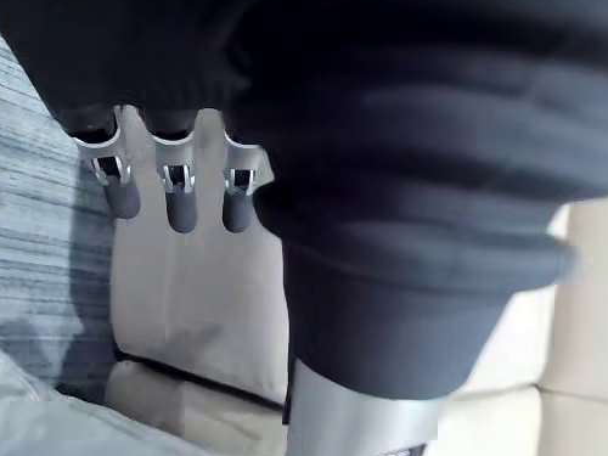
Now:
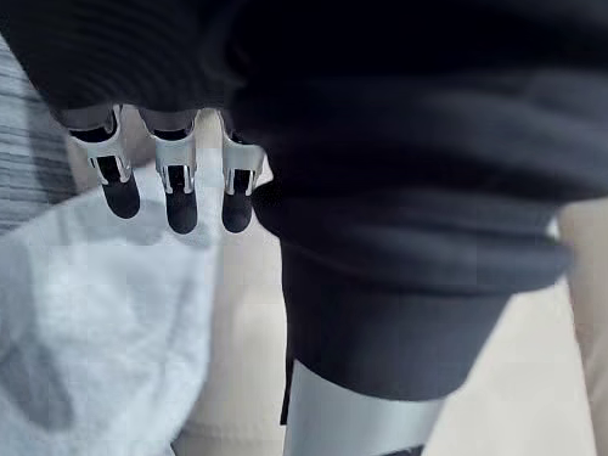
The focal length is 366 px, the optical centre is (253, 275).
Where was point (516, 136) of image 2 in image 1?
on the gripper
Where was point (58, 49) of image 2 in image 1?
on the gripper
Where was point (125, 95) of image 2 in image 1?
on the gripper
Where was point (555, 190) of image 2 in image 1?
on the gripper
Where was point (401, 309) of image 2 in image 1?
on the gripper
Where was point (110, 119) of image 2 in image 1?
on the gripper
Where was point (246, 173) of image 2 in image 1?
on the gripper
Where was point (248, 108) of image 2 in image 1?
on the gripper
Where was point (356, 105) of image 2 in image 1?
on the gripper
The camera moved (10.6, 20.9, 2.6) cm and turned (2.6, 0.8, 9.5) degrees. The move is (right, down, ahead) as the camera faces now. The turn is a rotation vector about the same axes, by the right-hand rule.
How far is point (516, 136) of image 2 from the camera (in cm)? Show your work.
Match in image 1: it moves with the camera, so can't triangulate
Estimated depth ~ 5.1 cm
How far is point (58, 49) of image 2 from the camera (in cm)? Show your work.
Match in image 1: it moves with the camera, so can't triangulate
Estimated depth ~ 7.3 cm
